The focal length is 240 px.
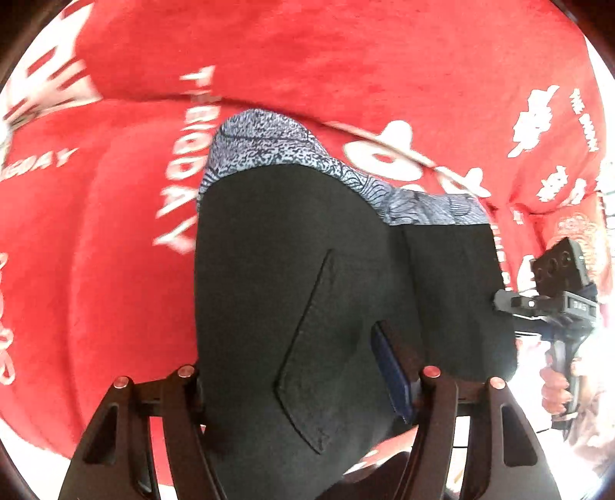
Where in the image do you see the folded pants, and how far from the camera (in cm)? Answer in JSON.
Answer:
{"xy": [307, 289], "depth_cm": 10.1}

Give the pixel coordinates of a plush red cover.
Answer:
(96,269)

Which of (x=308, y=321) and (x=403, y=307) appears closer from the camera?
(x=308, y=321)

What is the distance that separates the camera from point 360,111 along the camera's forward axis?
0.827 ft

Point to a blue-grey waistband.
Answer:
[268,146]

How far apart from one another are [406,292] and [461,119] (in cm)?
28.8

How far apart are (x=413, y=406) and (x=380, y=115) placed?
1.017 feet

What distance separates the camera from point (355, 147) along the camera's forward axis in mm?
282

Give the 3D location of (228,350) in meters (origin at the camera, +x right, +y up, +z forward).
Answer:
(-0.031, -0.033, 0.082)

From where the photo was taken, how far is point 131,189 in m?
0.18

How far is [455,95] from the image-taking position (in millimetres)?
214

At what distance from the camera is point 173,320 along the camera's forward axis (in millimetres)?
176

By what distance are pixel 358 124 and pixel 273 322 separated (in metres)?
0.29

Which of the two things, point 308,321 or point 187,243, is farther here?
point 187,243

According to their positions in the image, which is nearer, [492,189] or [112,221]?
[112,221]

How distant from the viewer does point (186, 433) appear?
4.6 cm

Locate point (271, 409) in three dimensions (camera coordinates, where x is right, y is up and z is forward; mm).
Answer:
(-14, -55, 76)

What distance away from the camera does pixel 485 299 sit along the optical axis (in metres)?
0.19

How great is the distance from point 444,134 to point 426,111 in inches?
2.23

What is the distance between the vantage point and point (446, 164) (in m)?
0.33
